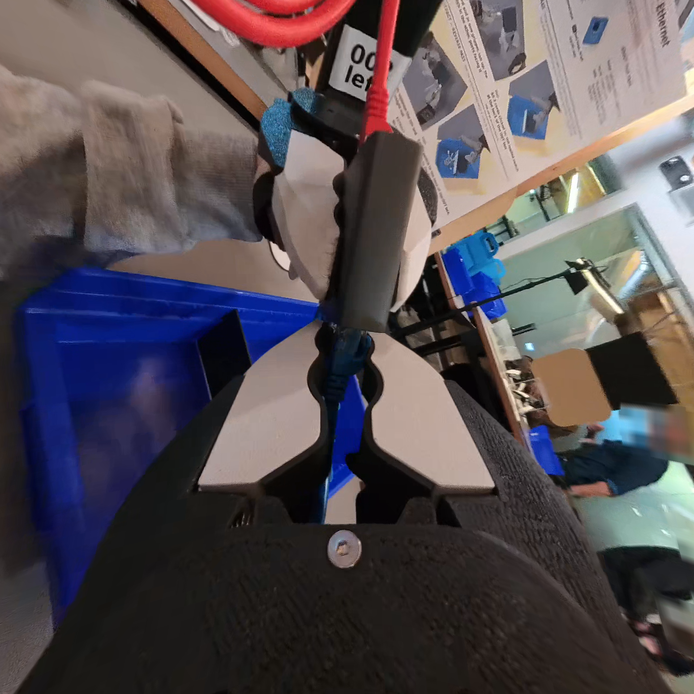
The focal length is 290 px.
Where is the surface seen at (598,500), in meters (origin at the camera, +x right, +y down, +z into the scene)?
(2.525, 1.540, 2.929)

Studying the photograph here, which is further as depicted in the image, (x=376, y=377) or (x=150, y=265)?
(x=150, y=265)

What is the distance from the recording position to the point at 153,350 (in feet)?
0.948

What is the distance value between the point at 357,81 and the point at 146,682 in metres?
0.237

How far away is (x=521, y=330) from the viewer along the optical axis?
2.423m

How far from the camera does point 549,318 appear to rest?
3.364m

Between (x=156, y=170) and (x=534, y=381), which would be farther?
(x=534, y=381)

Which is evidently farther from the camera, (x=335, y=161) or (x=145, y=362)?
(x=145, y=362)

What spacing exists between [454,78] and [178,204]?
46.6 cm

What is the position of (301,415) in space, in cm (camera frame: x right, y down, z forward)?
(-1.3, 1.9, 8.1)

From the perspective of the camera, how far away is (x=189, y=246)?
23.8 cm

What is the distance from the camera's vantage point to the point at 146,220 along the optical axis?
0.199 metres

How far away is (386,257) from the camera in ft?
0.308

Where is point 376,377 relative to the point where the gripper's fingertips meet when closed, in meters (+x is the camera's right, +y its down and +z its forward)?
(0.010, 0.018, -0.048)

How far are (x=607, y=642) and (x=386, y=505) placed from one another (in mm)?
43

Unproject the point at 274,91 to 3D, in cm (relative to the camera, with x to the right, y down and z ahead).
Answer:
(-14.8, -51.9, 59.1)

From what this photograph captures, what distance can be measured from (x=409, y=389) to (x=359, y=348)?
0.028 metres

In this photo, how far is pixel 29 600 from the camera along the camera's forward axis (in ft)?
0.603

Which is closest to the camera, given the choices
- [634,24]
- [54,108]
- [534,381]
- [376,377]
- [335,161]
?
[376,377]

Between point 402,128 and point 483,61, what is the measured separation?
5.42 inches

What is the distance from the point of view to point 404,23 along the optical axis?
0.142 metres

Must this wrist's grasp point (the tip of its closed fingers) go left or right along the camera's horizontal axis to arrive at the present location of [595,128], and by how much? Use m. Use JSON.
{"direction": "right", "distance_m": 0.378}

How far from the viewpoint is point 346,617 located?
0.139ft

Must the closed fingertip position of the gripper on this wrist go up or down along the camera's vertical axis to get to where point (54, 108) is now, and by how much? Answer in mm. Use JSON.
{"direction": "up", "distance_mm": 135}

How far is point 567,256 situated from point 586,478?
2.537 meters

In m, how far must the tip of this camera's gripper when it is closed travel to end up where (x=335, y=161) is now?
0.079

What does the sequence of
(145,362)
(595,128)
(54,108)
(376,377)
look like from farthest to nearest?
1. (595,128)
2. (145,362)
3. (54,108)
4. (376,377)
